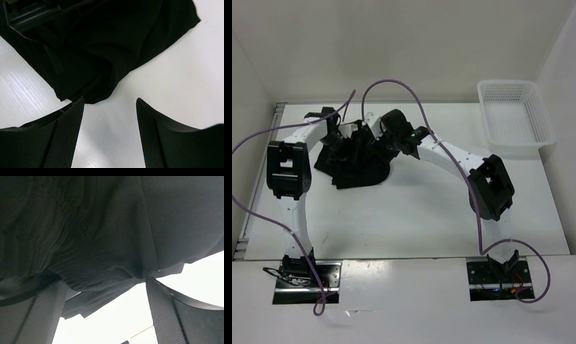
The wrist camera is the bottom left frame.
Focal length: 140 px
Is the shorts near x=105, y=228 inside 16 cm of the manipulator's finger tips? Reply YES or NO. YES
